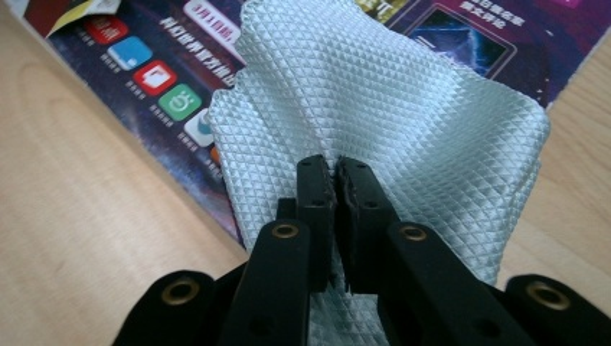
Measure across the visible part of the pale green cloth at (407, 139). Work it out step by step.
Physical size ≈ 10.4 cm
Edges: (210, 112), (537, 157)
Size in the image = sqrt((537 - 210)^2 + (157 - 112)^2) = 330 px
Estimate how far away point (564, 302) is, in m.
0.053
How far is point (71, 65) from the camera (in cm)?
12.7
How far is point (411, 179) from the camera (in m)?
0.101
